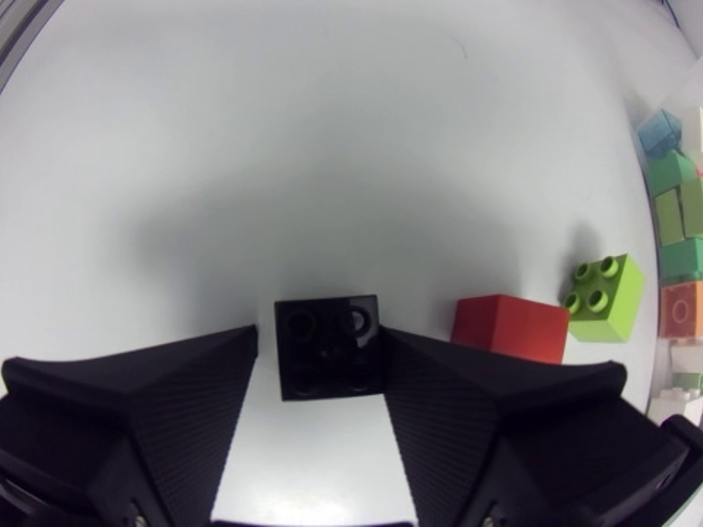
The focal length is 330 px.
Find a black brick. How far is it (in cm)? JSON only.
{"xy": [325, 347], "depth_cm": 11.1}
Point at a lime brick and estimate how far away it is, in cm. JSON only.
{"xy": [602, 287], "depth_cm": 9.7}
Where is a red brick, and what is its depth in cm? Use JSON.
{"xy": [510, 328], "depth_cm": 8.6}
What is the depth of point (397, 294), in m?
0.119
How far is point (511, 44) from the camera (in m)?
0.148
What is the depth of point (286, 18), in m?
0.146
